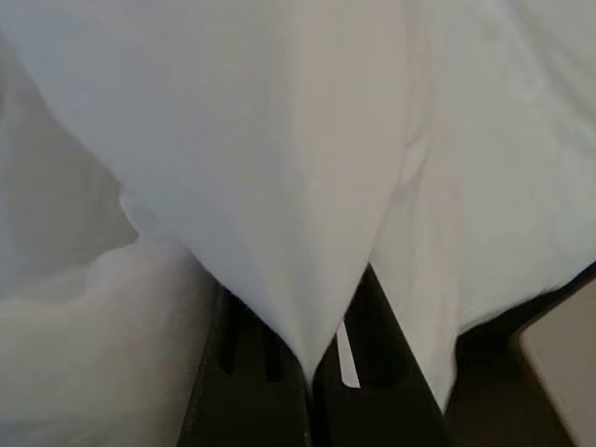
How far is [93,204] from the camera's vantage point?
0.404 meters

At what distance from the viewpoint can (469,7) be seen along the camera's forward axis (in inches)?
31.83

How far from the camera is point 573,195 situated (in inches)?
29.95

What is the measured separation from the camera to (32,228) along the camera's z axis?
383mm

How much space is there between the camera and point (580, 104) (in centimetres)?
80.1

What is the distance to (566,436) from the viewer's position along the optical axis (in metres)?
0.716

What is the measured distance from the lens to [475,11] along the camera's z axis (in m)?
0.808

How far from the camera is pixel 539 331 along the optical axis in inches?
29.41

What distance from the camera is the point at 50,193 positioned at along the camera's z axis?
39.6 centimetres

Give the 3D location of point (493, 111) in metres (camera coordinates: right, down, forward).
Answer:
(0.256, -0.149, 0.795)
